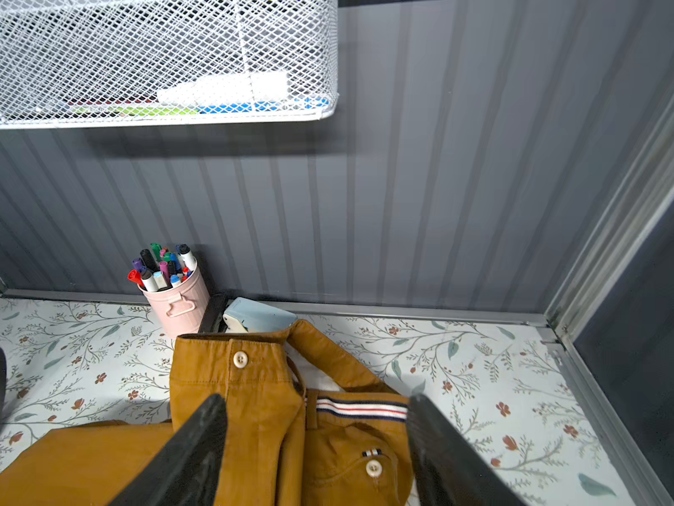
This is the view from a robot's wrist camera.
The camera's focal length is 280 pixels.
What's the depth to the spot at pixel x=125, y=53?
0.249 meters
Tell me the distance between the camera and the spot at pixel x=570, y=429.
0.385 meters
How far does the camera sit from the spot at pixel x=267, y=107?
0.253 meters
Who's farther from the camera here, the spot at pixel x=298, y=115 or the spot at pixel x=526, y=371?
the spot at pixel x=526, y=371
What's the z-distance of the spot at pixel x=228, y=395 from the camera?
0.260 meters
In this picture, how far from the camera is the spot at pixel x=107, y=31?
0.245 meters
